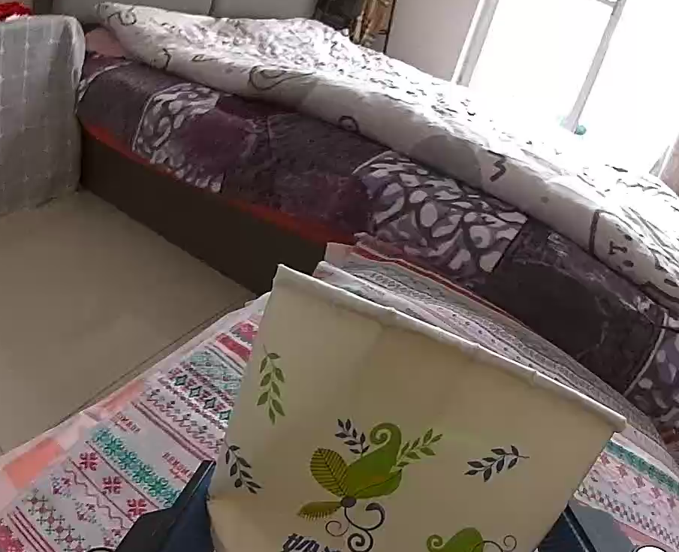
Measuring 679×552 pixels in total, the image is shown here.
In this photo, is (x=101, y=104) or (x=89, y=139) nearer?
(x=101, y=104)

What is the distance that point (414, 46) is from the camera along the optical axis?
2.559 m

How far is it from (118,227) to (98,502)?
3.027ft

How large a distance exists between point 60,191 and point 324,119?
2.641 feet

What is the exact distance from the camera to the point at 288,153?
0.787 m

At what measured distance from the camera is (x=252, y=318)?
48.5 cm

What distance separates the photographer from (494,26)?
233.0 centimetres

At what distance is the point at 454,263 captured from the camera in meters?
0.654

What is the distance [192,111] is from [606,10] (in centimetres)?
233.2

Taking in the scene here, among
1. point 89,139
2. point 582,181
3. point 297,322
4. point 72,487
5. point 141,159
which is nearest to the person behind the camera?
point 297,322

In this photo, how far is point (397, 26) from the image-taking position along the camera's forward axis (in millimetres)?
2550

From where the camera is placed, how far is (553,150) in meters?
1.124

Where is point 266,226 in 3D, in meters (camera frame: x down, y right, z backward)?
(-0.092, -0.133, -0.833)

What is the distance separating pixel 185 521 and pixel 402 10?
296.8 cm

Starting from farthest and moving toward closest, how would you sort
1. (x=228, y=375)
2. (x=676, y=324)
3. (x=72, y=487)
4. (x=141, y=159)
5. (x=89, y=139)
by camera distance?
(x=89, y=139) → (x=141, y=159) → (x=676, y=324) → (x=228, y=375) → (x=72, y=487)

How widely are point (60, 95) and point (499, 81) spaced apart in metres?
2.299

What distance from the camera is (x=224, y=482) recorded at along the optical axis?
0.095 m

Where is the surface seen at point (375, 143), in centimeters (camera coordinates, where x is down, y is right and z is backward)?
(-24.3, 6.1, -81.6)

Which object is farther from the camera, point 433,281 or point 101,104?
point 101,104

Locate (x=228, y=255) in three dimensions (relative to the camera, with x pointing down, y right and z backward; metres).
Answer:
(-0.045, -0.227, -0.937)

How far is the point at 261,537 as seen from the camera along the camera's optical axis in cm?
9.2

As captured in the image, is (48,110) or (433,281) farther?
(48,110)

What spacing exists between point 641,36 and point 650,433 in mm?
2417
